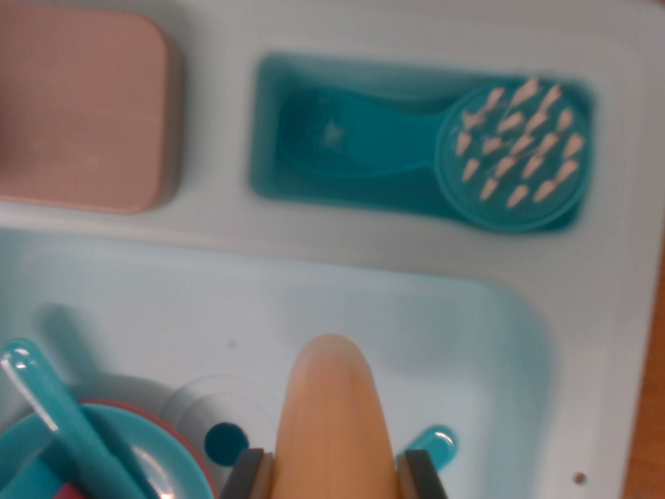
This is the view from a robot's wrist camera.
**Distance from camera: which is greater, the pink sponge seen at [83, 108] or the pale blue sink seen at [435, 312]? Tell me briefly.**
I'd go with the pale blue sink.

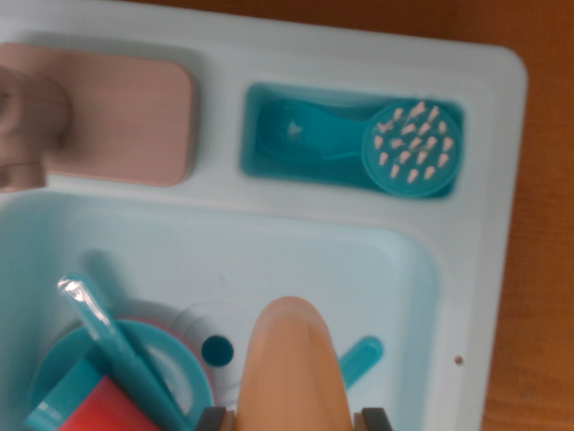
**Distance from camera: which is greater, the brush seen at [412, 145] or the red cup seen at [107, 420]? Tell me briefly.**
I'd go with the red cup.

